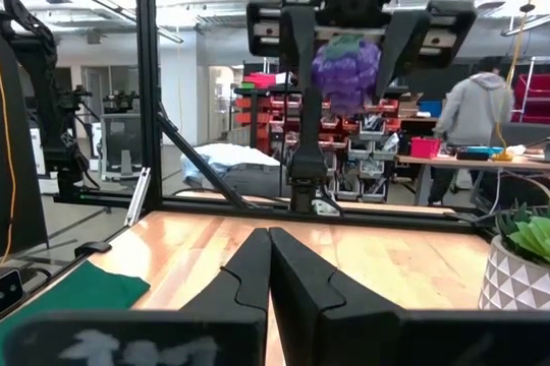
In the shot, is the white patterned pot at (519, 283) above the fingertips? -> No.
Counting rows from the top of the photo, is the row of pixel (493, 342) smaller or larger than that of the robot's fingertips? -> Larger.
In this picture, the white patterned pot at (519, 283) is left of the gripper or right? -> Right.
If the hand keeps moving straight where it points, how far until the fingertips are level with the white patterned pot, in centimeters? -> 14.9 centimeters.
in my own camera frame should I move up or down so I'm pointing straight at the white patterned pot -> Down.
